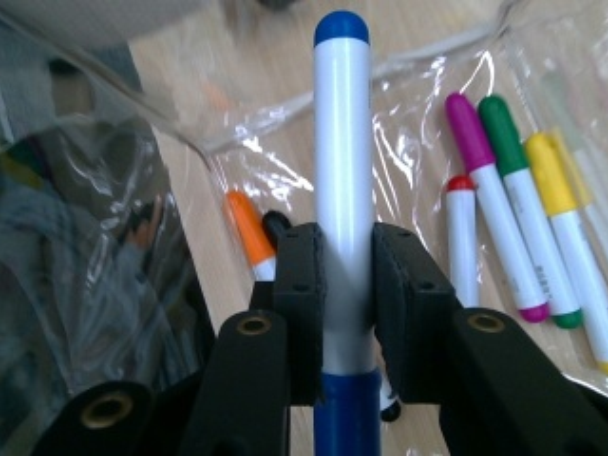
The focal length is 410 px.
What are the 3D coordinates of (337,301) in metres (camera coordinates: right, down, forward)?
(0.009, 0.019, 0.106)

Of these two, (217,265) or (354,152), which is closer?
(354,152)

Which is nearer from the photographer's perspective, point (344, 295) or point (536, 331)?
point (344, 295)

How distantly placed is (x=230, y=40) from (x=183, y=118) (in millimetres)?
59

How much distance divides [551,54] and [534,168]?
0.247 feet

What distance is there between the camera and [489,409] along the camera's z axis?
55mm

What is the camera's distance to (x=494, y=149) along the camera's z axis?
228 mm

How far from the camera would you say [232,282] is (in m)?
0.251

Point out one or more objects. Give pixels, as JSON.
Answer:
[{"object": "blue-capped marker", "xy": [342, 143]}]

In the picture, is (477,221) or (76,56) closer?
(76,56)

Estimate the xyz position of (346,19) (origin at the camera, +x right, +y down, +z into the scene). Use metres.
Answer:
(0.014, -0.067, 0.132)

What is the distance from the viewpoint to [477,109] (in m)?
0.236

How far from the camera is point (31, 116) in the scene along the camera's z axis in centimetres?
31.9

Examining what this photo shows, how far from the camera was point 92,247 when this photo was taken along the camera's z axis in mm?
296

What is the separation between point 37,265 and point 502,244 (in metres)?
0.303

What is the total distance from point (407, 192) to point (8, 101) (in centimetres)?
31.0

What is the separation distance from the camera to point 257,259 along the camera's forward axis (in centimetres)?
23.7

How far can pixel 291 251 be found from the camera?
0.093 meters
